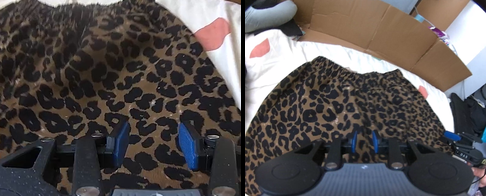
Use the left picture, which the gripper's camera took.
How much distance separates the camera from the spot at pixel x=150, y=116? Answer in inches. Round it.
9 in.
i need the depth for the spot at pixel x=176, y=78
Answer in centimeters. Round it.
24 cm.
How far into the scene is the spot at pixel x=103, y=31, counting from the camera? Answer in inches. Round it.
11 in.
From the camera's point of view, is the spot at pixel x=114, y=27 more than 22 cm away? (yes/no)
Yes.
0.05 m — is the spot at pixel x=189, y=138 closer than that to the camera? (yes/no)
No.
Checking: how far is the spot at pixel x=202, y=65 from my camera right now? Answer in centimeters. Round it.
23 cm.
